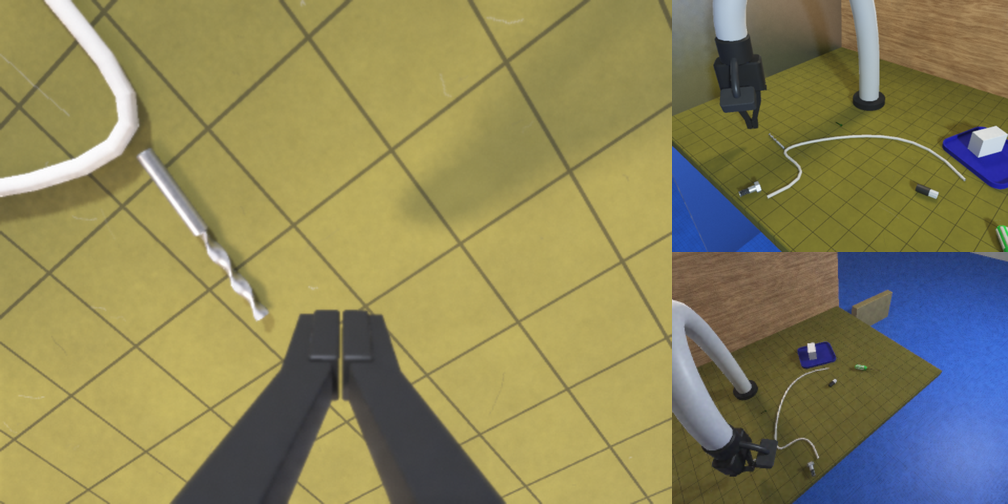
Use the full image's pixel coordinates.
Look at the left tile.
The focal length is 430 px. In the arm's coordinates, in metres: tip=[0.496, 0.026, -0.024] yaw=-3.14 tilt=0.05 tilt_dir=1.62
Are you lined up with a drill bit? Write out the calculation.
Drill bit: pixel (197, 226)
Where the gripper would land: (341, 265)
Error right in the image: about -0.050 m
Error up in the image: about 0.017 m
Image right, in the arm's axes = (cos(yaw), sin(yaw)) = (cos(-3.14), sin(-3.14)) = (-1.000, -0.002)
Image up, in the arm's axes = (-sin(yaw), cos(yaw)) = (0.002, -1.000)
Move = error right * image right + error up * image up = -0.050 * (-1.000, -0.002) + 0.017 * (0.002, -1.000) = (0.050, -0.017) m
Goal = tip + move = (0.496, 0.026) + (0.050, -0.017) = (0.546, 0.009) m
Distance to move = sqrt(0.050^2 + (-0.017)^2) = 0.053 m
Lined up (within 0.02 m)? 0.053 >= 0.02, so no
